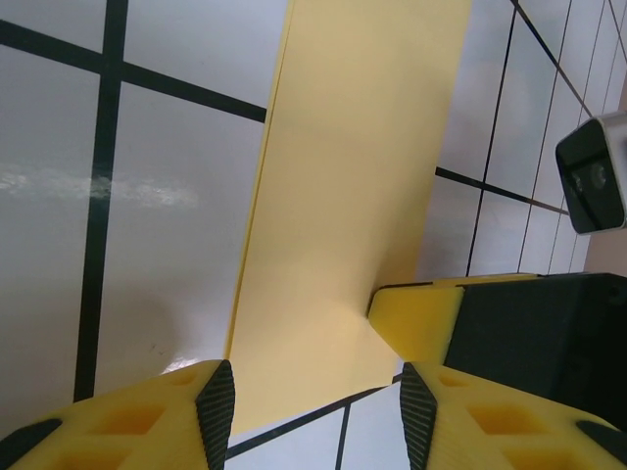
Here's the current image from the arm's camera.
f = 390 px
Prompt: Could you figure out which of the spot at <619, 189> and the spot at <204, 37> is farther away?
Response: The spot at <619, 189>

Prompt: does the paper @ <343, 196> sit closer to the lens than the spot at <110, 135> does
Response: No

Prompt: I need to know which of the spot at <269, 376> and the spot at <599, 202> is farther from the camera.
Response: The spot at <599, 202>

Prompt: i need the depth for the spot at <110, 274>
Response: Around 0.084m

